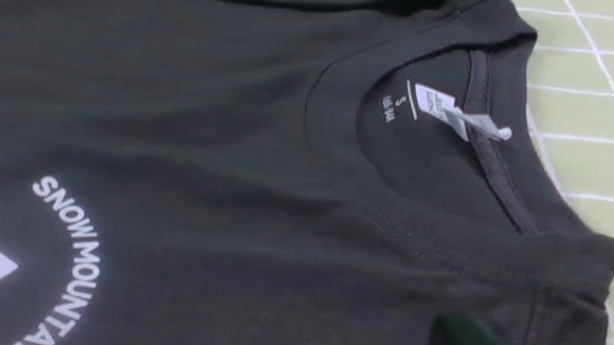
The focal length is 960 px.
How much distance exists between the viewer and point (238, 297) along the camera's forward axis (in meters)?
0.325

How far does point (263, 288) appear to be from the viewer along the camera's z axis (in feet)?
1.083

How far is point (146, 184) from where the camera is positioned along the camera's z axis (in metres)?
0.362

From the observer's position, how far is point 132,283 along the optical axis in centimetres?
32.1

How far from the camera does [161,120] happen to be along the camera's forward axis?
0.395m

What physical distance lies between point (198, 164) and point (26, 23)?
12.8 centimetres

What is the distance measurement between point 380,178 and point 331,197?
1.07 inches

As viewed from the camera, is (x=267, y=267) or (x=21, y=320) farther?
(x=267, y=267)

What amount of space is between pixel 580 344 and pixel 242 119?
0.161m

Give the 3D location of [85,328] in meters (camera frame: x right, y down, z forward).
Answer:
(-0.070, 0.050, 0.302)

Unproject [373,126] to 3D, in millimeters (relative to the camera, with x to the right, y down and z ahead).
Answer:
(29, -20, 419)

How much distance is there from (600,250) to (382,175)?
87mm

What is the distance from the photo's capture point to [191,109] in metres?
0.404

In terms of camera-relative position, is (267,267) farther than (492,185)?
No

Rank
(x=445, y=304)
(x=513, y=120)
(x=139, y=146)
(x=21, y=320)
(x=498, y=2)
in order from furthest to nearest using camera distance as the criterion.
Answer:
(x=498, y=2)
(x=513, y=120)
(x=139, y=146)
(x=445, y=304)
(x=21, y=320)

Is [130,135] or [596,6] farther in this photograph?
[596,6]

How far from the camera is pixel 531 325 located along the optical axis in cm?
33.5

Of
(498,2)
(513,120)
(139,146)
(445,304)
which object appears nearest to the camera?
(445,304)

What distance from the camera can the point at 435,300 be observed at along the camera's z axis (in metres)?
0.339

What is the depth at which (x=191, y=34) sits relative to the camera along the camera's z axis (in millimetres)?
457

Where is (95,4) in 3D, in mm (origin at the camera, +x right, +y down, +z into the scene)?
(-104, -83, 464)

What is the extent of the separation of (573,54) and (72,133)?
262mm
